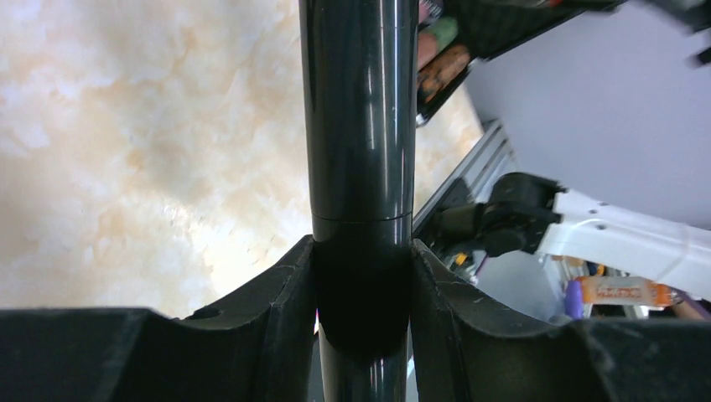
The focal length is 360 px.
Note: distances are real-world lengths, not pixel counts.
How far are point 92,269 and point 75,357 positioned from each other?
250mm

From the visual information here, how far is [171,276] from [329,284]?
190 millimetres

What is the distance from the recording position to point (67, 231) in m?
0.224

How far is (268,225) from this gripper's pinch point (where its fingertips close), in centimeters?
19.3

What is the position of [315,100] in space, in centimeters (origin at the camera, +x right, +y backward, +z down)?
(-1.4, -10.9, -3.0)

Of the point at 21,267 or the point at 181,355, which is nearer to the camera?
the point at 181,355

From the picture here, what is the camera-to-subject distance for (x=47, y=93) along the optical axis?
227 millimetres

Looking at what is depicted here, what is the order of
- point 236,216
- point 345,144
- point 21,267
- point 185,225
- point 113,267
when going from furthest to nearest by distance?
point 236,216 > point 185,225 > point 113,267 > point 21,267 > point 345,144

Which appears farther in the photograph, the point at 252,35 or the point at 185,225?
the point at 252,35

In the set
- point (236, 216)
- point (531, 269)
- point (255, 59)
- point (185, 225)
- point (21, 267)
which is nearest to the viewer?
point (21, 267)

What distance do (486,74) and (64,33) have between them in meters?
0.619

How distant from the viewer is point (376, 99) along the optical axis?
105mm

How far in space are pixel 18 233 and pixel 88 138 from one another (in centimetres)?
7.0

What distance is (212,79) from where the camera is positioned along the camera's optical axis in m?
0.306

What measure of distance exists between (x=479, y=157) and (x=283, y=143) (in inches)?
15.39

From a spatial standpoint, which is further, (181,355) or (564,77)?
(564,77)

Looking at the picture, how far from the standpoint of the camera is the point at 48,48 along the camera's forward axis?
0.230m

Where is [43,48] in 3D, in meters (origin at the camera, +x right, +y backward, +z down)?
(-0.203, -0.228, -0.097)

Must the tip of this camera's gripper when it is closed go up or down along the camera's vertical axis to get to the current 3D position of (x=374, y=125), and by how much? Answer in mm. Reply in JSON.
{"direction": "up", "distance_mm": 42}

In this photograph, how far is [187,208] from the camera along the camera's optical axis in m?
0.276

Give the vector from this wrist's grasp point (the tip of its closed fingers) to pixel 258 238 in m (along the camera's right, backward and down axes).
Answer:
(-0.089, -0.166, 0.013)

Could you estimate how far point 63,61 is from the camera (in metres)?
0.234

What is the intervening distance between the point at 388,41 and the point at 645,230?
1.243 ft

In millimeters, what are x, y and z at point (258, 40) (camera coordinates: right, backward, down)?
(-98, -343, -153)

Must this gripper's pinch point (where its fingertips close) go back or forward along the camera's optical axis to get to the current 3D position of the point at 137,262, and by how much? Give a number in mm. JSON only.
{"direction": "forward", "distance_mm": 99}

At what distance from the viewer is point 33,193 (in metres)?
0.215

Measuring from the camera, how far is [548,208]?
39.0 centimetres
